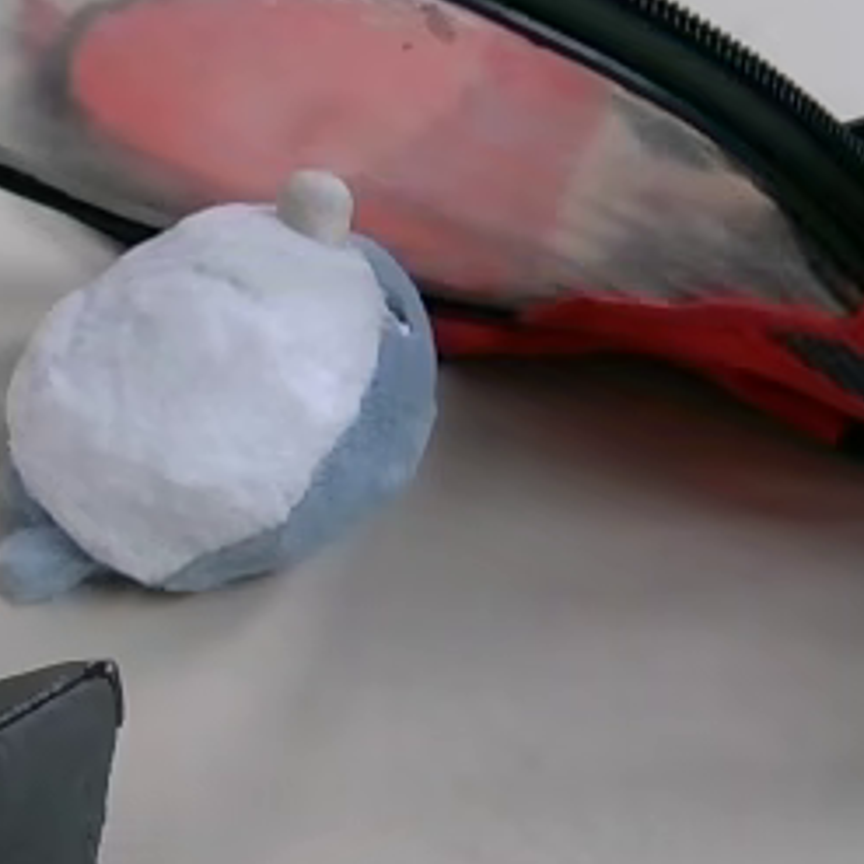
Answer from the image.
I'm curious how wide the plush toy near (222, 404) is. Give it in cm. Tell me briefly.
Maybe 5.5 cm.
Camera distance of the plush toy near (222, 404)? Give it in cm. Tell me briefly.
Roughly 21.4 cm from the viewpoint.
